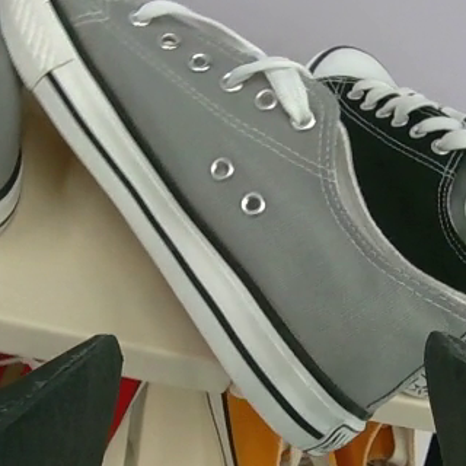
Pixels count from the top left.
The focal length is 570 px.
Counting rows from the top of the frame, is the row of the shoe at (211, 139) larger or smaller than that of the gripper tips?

Smaller.

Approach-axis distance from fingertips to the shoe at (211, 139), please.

8.8 cm.

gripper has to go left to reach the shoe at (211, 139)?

Yes.

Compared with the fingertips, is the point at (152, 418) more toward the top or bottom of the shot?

Bottom.

